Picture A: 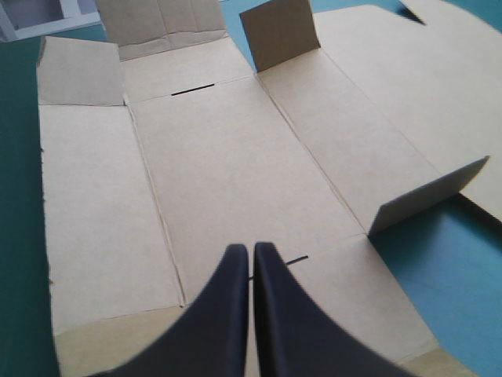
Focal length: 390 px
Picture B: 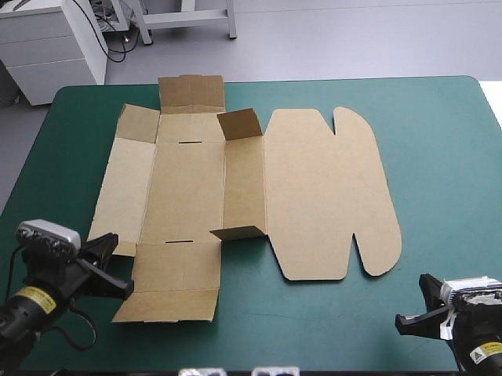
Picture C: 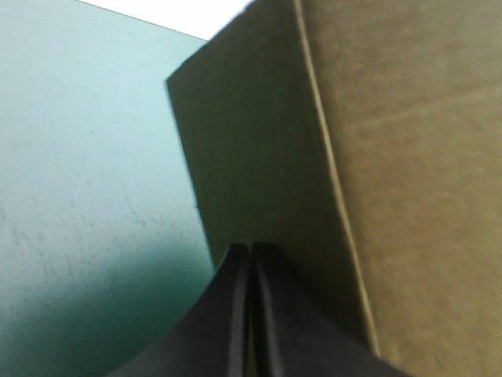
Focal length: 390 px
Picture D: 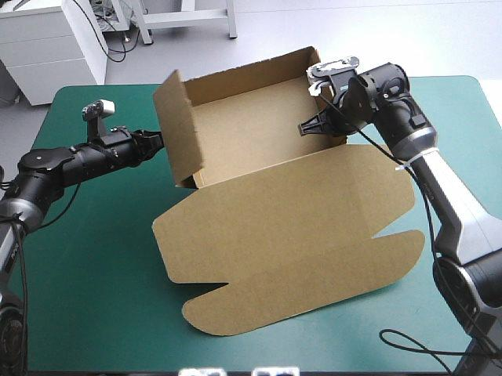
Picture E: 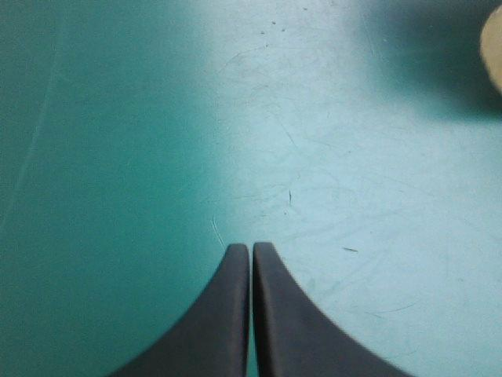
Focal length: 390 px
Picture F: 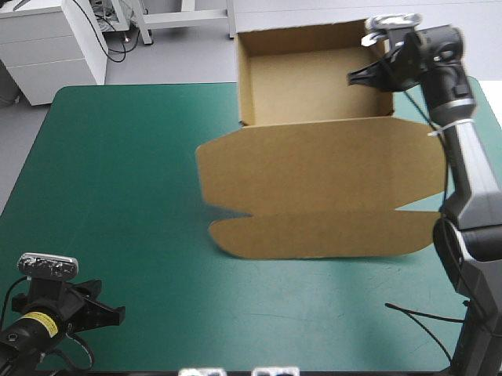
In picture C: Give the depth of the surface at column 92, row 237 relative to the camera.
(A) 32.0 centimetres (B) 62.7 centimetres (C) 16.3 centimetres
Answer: A
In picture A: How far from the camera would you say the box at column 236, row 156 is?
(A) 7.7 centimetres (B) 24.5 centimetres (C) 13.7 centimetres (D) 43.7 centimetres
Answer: D
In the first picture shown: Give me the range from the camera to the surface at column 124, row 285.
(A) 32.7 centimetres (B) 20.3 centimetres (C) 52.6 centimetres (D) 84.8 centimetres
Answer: A
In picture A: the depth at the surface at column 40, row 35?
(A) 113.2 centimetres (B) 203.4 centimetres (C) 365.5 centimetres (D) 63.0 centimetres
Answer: D
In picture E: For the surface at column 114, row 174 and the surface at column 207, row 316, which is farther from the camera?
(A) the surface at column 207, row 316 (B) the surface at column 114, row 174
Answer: B
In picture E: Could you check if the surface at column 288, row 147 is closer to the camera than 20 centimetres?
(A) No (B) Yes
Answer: A
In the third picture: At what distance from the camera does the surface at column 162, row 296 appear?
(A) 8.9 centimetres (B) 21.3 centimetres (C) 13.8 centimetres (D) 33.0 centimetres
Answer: D
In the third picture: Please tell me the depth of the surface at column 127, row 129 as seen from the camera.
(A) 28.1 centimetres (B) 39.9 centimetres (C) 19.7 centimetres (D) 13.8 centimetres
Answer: B
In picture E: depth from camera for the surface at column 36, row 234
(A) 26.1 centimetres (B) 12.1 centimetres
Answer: A
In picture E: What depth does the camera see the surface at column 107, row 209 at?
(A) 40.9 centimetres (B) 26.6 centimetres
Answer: B
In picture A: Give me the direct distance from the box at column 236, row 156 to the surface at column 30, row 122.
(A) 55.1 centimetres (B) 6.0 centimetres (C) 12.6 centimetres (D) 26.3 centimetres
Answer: D
